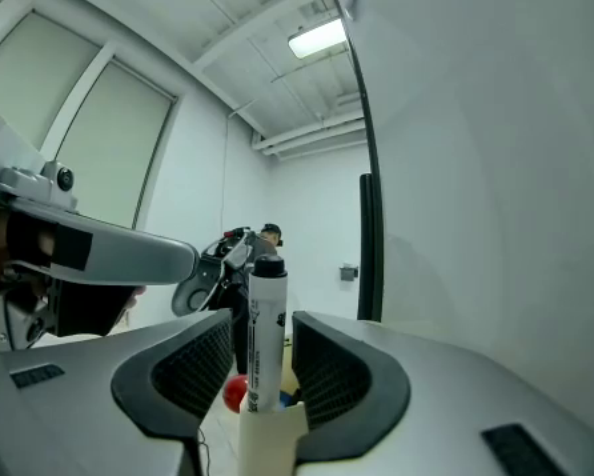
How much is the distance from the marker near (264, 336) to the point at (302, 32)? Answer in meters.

approx. 1.736 m

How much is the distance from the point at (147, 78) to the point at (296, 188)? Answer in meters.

approx. 2.131 m

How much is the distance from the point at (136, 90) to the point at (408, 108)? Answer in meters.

approx. 2.198 m

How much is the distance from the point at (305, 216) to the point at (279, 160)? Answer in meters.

approx. 0.987 m

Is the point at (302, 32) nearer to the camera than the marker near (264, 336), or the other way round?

the marker near (264, 336)

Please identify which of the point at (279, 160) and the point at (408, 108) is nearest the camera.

the point at (408, 108)

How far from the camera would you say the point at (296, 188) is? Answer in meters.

approx. 2.586 m

